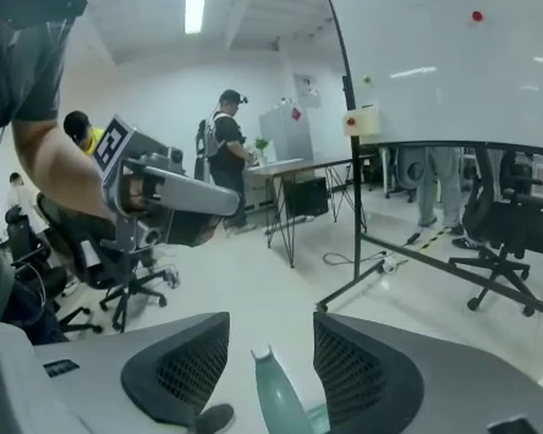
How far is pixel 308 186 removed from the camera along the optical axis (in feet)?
8.08

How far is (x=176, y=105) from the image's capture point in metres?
2.46

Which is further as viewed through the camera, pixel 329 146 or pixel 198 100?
pixel 329 146

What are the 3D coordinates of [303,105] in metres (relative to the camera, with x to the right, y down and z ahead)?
(0.602, -2.080, 3.131)

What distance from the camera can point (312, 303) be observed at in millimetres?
1109

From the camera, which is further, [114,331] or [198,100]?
[198,100]

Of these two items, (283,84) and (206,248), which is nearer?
(206,248)

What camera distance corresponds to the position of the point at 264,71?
2805 millimetres

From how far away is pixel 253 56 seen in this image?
2.68 meters

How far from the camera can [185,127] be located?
2590 mm

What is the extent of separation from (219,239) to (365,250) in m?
1.74

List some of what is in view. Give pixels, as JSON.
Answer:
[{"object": "green handle", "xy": [288, 417]}]

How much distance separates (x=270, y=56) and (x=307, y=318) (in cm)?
397.1

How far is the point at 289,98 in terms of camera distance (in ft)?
9.82

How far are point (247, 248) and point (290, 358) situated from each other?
51.54 inches

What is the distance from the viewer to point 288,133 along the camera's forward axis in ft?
8.45

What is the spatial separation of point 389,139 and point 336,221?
1680mm

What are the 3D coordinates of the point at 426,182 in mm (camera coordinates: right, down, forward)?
(1510, -343, 1483)
